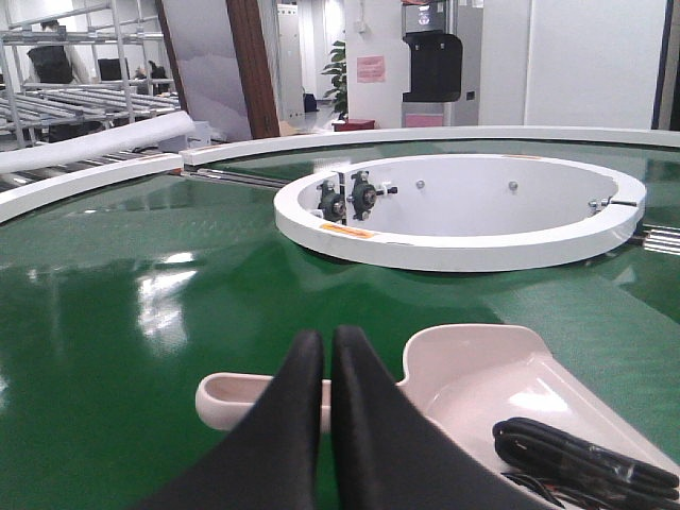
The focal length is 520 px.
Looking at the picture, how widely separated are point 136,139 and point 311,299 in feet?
4.444

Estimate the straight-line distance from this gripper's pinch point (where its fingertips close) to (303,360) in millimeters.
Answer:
24

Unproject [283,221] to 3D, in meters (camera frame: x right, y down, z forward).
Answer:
(-0.064, -0.014, 0.771)

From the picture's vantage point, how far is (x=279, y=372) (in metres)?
0.092

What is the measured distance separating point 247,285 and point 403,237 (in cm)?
20.0

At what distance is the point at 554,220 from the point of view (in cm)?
103.1

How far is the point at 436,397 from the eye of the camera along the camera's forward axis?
38.9cm

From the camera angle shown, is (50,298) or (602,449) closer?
(602,449)

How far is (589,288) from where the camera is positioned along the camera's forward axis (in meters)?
0.573

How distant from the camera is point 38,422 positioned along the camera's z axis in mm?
403

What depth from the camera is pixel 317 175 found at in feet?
3.365

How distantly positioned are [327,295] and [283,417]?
51.1cm

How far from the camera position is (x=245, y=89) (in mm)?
1971

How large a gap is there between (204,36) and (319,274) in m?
1.655

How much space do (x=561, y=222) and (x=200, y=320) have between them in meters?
0.750

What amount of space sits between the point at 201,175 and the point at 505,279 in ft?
2.944

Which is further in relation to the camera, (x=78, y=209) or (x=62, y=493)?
(x=78, y=209)

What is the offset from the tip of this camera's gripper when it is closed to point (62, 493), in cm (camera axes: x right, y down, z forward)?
(-16.8, 13.7, 21.4)

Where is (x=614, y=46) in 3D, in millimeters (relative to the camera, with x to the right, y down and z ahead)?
(1785, -1145, 3261)

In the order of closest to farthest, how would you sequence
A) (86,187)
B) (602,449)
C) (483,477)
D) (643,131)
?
(483,477) < (602,449) < (86,187) < (643,131)

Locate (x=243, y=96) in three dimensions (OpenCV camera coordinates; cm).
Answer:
(-31.3, -51.4, 199.7)

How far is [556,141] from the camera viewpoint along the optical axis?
154.9cm

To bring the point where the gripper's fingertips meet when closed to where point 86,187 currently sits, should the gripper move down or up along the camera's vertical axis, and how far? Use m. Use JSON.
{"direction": "up", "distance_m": 0.125}

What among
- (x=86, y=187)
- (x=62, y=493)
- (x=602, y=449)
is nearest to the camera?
(x=602, y=449)

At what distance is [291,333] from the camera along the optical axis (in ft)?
1.677

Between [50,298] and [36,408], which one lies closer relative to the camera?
[36,408]

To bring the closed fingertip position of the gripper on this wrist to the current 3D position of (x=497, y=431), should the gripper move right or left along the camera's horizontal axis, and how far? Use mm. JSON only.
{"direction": "right", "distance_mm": 106}
